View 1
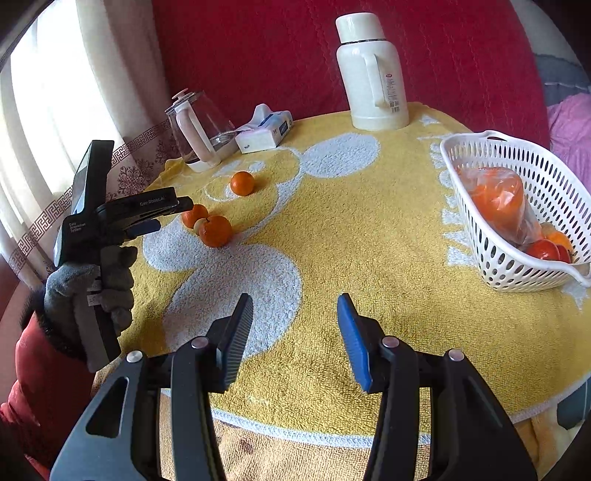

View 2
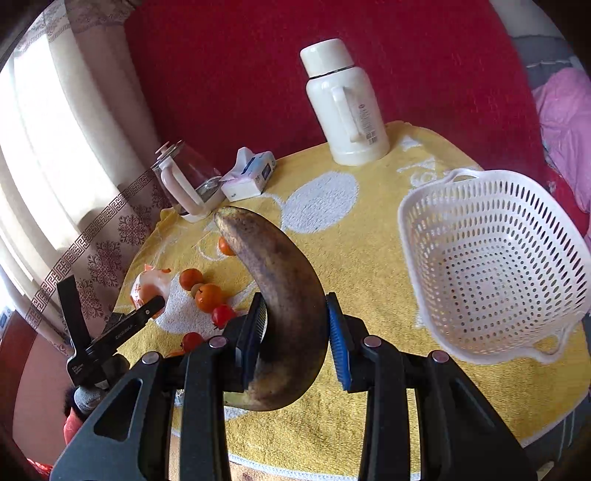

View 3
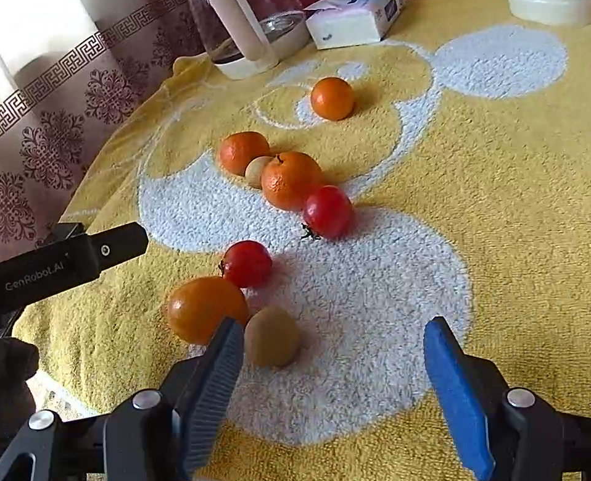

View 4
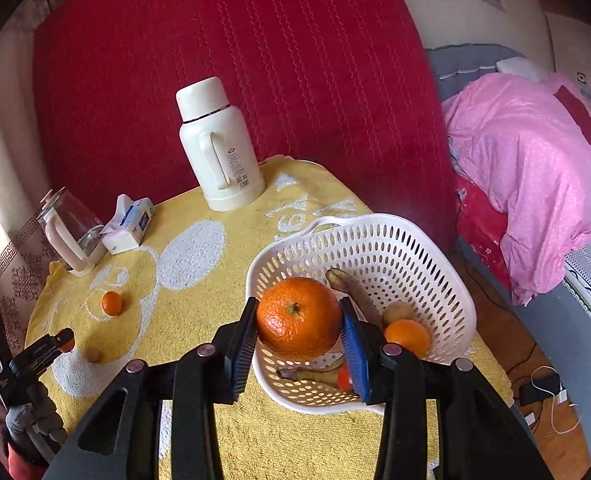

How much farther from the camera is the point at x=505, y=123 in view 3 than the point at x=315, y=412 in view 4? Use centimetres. 10.8
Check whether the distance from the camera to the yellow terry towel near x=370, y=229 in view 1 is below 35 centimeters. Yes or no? yes
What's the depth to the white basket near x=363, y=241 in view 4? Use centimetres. 25.0
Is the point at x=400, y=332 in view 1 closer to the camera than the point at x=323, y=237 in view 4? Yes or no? yes
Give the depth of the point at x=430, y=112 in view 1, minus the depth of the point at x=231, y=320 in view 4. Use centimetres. 11.3
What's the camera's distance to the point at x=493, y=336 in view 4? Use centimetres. 70.4
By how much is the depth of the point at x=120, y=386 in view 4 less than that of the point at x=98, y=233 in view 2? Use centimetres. 57.7
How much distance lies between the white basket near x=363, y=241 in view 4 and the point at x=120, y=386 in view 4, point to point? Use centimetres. 23.9
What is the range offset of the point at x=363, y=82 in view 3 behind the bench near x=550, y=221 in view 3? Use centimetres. 16.4
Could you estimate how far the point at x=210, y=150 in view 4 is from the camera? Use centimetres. 34.5
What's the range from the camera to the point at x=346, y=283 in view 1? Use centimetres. 18.2
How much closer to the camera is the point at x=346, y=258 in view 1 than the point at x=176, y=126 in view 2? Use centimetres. 70.2
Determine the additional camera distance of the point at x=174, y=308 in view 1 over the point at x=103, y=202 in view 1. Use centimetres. 6.3
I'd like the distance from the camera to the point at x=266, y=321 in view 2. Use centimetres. 10.7
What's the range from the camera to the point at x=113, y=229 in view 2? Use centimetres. 67.9
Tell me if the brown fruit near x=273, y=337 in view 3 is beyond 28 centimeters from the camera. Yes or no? no
